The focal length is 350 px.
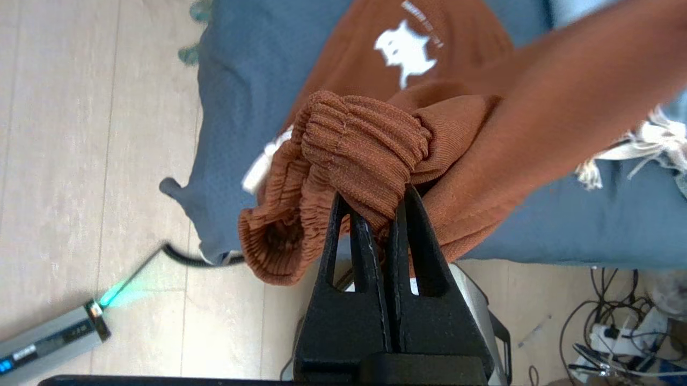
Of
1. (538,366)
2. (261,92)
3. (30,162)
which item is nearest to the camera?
(261,92)

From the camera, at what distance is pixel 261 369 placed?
947 millimetres

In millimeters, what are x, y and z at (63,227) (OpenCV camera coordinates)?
(-672, 64, 829)

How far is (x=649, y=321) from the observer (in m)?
1.251

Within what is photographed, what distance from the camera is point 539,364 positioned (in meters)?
1.150

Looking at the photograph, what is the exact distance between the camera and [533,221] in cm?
49.6

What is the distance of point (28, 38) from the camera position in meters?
0.819

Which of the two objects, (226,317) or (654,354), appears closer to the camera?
(226,317)

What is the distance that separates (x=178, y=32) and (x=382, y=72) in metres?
0.759

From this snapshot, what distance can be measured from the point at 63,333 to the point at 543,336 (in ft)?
4.481

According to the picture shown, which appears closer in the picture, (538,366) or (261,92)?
(261,92)

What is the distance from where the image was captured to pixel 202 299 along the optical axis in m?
0.911

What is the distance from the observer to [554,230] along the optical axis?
51.0 cm

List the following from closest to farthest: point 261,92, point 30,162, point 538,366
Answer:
1. point 261,92
2. point 30,162
3. point 538,366

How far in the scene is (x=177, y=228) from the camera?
2.951 feet

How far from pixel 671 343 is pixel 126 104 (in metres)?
1.919

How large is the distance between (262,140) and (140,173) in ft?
2.100

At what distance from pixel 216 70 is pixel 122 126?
1.958 feet

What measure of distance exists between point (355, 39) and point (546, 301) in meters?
1.159

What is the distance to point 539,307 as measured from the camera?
1168 millimetres

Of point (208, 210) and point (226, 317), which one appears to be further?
point (226, 317)

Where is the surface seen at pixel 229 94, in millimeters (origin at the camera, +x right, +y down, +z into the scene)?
(-134, -124, 407)

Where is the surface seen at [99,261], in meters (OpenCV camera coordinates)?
(-0.596, 0.149, 0.846)
